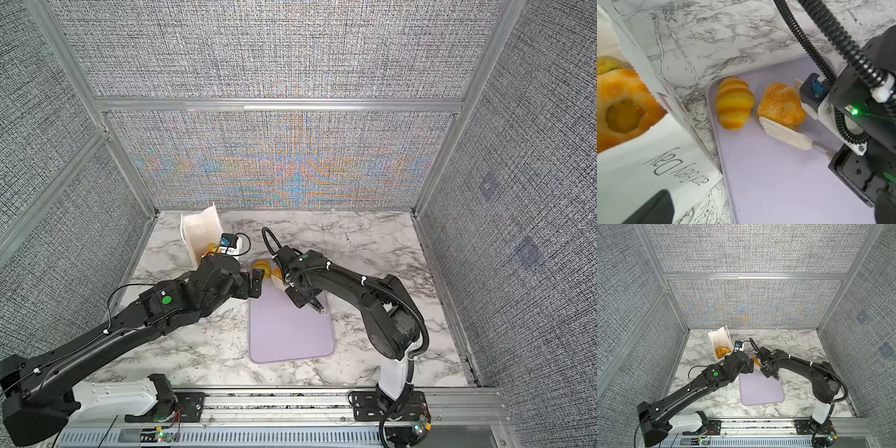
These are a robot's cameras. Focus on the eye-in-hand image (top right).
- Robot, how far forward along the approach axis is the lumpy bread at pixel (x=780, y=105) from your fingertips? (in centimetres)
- 22.8 centimetres
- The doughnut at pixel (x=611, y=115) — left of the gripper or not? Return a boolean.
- true
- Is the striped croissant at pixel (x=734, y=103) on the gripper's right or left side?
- left
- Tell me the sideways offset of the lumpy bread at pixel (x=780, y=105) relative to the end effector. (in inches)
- 0.7 inches right
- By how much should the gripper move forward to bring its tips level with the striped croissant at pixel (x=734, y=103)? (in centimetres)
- 23.1 centimetres
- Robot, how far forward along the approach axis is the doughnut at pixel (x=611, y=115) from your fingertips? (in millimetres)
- 132 millimetres
